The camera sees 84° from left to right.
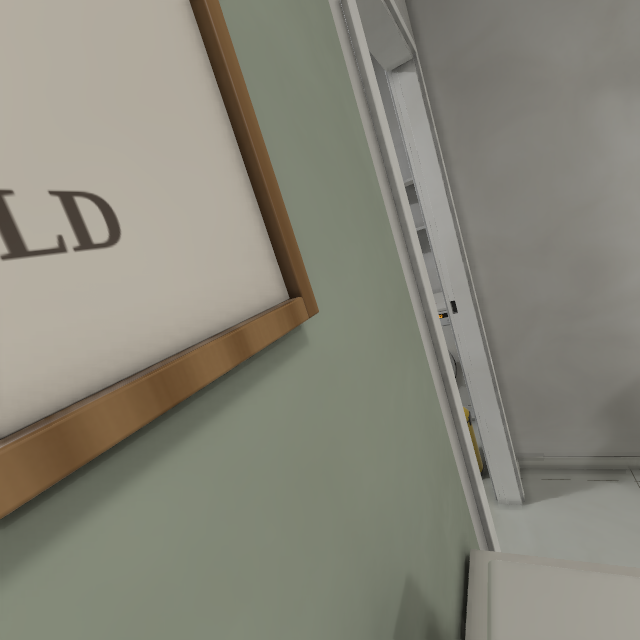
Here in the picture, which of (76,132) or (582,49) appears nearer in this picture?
(76,132)

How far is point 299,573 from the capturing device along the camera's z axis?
23.0 centimetres

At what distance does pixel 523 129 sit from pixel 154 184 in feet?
5.881

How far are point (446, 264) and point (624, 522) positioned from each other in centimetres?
130.1

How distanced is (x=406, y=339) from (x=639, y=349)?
1629 mm

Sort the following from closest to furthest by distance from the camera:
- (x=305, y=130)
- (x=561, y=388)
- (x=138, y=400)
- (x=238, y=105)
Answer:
(x=138, y=400) < (x=238, y=105) < (x=305, y=130) < (x=561, y=388)

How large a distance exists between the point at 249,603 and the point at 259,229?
222 mm

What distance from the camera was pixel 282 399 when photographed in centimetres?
25.0

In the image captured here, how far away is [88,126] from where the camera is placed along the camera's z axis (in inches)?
5.92

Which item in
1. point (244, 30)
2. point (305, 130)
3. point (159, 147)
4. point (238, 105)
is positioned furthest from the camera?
point (305, 130)

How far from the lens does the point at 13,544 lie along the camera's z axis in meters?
0.114

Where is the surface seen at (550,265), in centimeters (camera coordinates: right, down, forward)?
(104.8, -24.8, 160.3)

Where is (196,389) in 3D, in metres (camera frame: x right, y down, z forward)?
(-0.056, 0.031, 0.159)

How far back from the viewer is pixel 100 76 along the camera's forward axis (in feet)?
0.525

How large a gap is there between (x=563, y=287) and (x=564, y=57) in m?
0.922

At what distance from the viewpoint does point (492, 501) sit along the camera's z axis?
5.831 feet

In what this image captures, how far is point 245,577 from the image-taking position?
0.628 ft

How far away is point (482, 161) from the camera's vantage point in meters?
1.596

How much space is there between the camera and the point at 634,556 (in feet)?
4.364

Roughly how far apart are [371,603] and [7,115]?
1.287ft

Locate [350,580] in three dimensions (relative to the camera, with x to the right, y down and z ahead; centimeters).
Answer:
(2.4, 20.7, 28.0)

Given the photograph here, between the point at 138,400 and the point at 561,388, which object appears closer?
the point at 138,400

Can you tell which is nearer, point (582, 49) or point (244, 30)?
point (244, 30)
